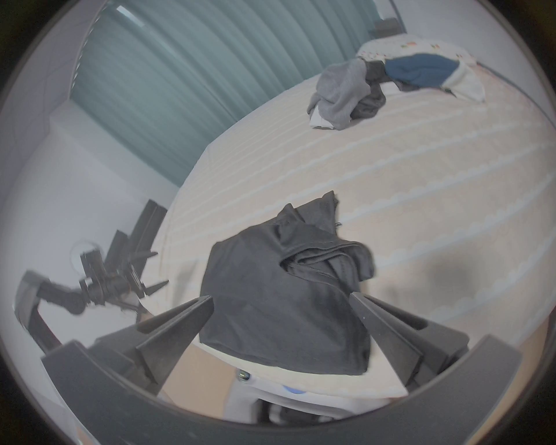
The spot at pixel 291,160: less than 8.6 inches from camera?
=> Nope.
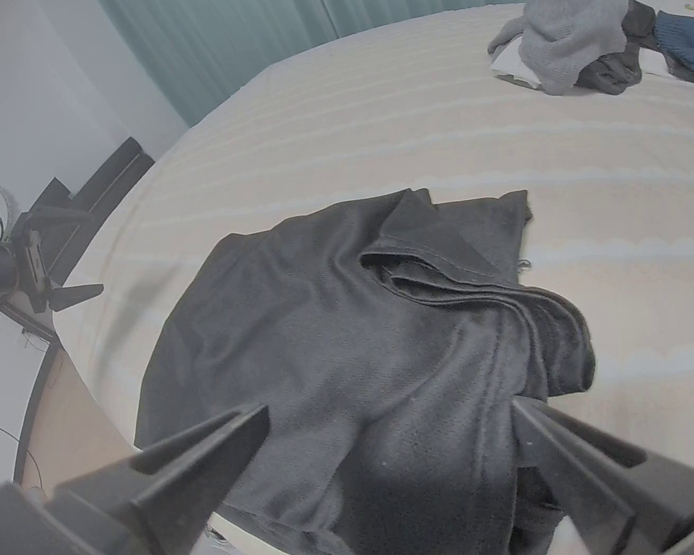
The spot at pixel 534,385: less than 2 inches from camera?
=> Nope.
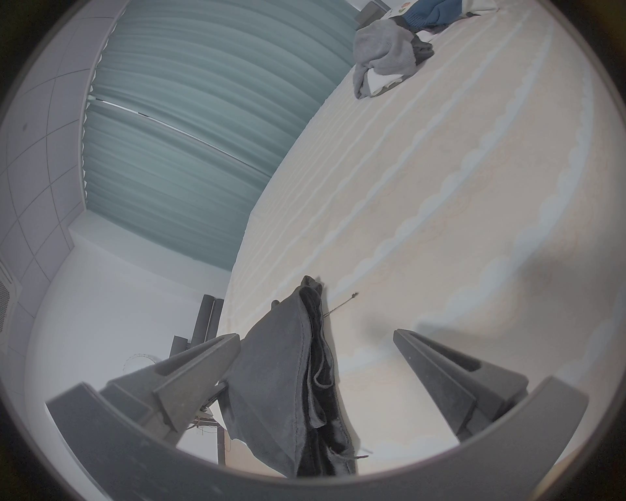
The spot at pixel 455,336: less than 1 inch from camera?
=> Nope.
